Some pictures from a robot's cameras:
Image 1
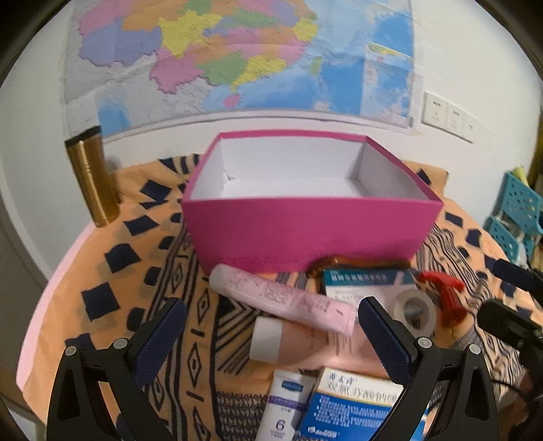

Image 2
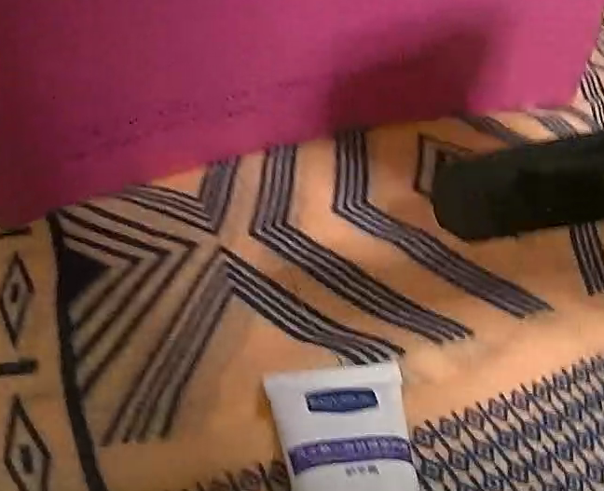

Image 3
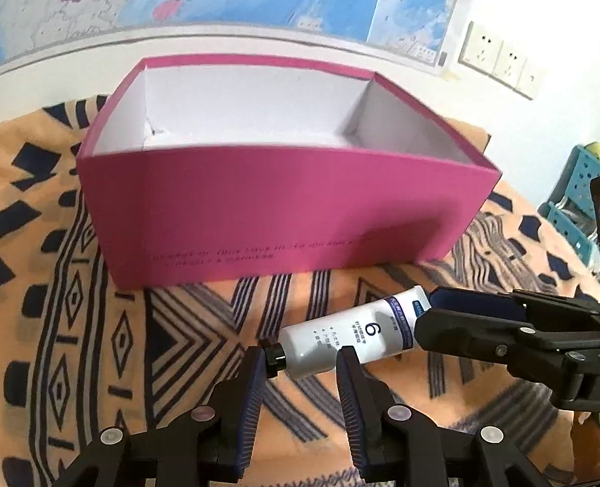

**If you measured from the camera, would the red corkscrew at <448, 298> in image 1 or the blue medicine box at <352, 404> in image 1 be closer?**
The blue medicine box

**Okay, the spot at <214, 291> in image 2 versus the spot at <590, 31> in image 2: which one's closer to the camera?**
The spot at <214, 291> in image 2

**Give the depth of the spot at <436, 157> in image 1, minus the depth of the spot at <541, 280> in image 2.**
8.9 in

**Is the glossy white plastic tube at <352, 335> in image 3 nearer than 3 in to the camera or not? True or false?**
False

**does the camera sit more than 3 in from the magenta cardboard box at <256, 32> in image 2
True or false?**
True

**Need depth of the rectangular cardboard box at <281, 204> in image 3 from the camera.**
About 7.0 in

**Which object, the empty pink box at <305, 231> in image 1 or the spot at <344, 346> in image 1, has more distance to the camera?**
The empty pink box at <305, 231> in image 1

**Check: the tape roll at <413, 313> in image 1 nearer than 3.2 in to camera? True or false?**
False

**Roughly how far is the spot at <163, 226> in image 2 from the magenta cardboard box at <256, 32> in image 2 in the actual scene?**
About 3.1 in

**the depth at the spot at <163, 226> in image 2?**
About 8.2 in

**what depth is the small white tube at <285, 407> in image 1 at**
About 4.7 in

